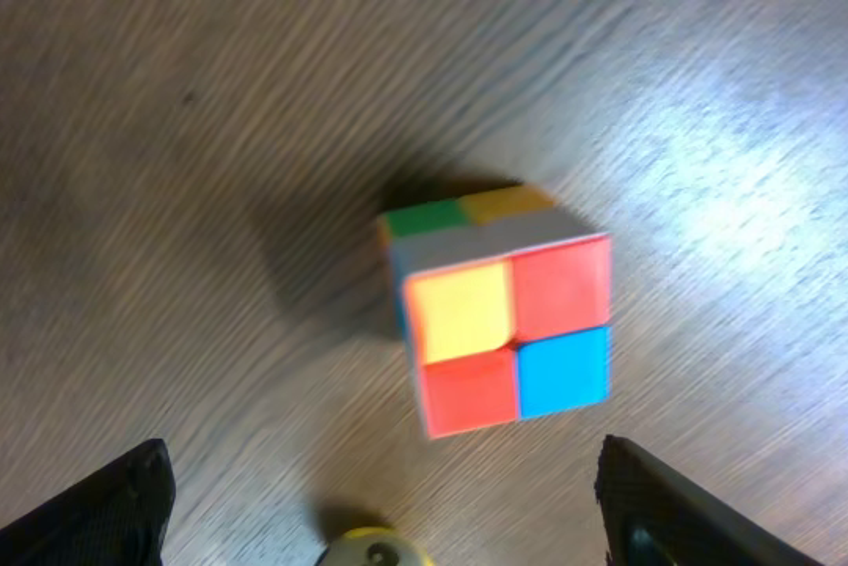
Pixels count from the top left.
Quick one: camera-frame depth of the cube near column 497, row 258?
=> I'd say 11.9 centimeters.
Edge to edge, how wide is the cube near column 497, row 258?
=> 5.2 centimeters or so.
